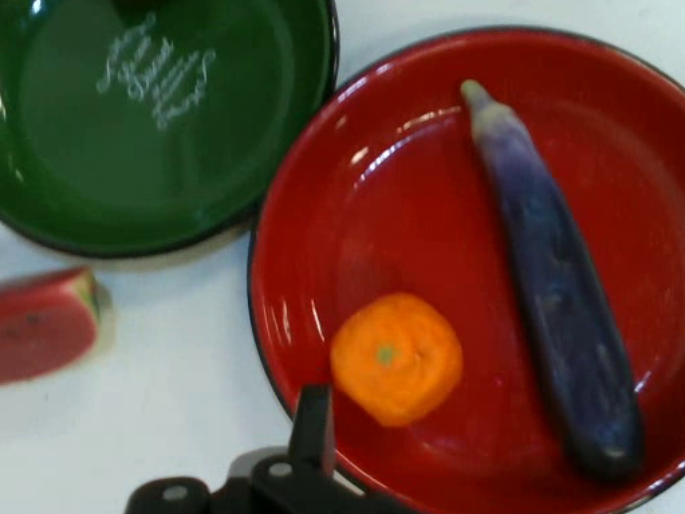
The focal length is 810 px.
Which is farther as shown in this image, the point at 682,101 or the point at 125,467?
the point at 125,467

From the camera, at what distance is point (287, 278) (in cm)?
41.8

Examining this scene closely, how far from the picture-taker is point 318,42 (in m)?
0.438

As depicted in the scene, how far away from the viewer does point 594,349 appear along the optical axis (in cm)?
36.5

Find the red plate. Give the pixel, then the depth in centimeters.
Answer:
(682,211), 40.5 centimeters

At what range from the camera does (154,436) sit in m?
0.426

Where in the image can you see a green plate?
(79,169)

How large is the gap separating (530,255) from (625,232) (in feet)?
0.195

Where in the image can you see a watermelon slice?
[8,332]

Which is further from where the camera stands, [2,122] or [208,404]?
[2,122]

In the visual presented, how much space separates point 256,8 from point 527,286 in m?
0.221

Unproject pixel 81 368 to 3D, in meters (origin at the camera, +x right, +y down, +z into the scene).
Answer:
(-0.140, 0.060, 0.440)

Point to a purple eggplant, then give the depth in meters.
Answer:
(556,293), 0.377 meters

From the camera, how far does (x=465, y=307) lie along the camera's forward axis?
0.414 metres

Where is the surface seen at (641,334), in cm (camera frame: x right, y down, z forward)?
(14.7, 3.8, 39.8)

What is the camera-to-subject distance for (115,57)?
473mm

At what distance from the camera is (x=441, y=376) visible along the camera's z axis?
0.363 m

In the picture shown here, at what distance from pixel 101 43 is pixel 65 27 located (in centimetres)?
2.5

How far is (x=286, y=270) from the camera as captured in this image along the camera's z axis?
0.418m

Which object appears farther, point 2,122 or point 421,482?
point 2,122

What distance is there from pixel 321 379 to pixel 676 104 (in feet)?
0.718
